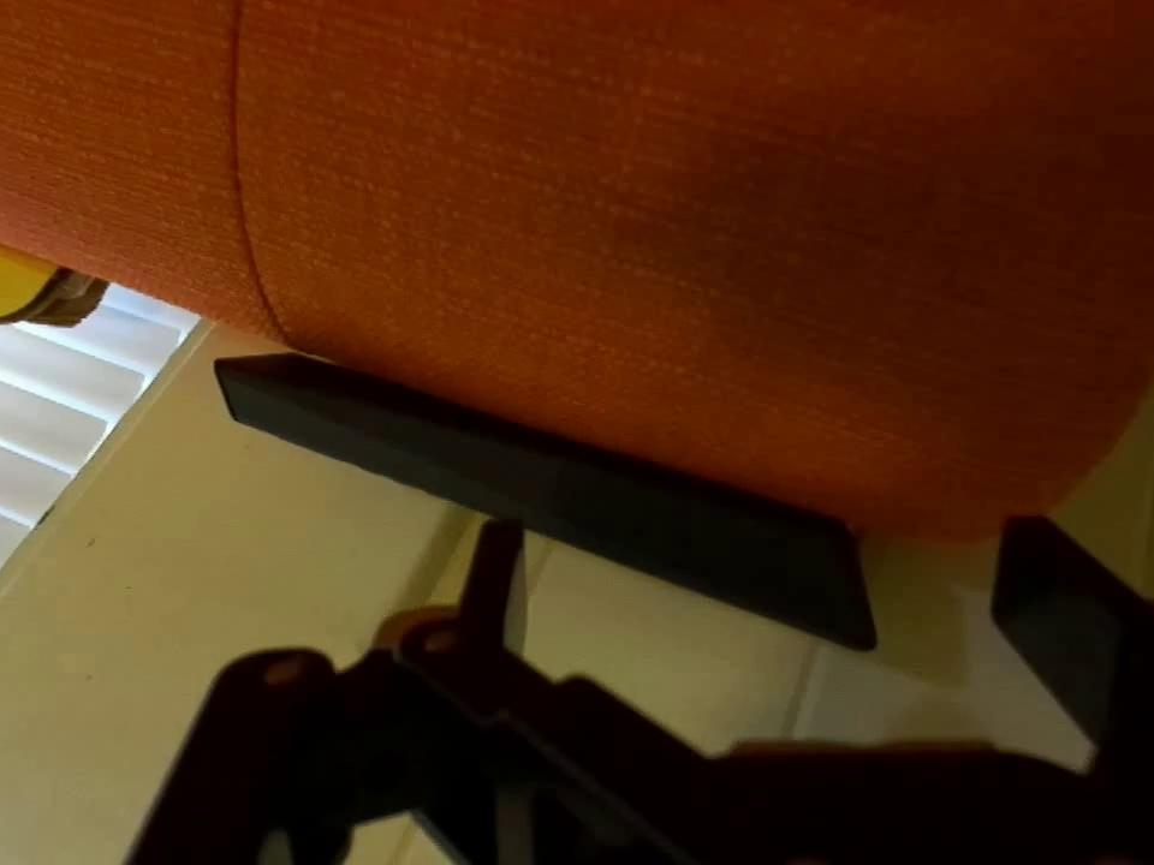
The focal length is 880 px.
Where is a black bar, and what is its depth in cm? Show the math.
Location: (763, 554)
Edges: (224, 359), (864, 591)
Size in pixels = √((864 - 224)² + (591 - 359)²) = 681 px
Real size ≈ 17.8 cm
Distance = focal length · real size / size in pixels = 880 · 17.8 / 681 = 23.0 cm
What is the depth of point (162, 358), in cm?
31.7
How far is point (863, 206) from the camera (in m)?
0.168
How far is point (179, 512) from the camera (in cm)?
27.2
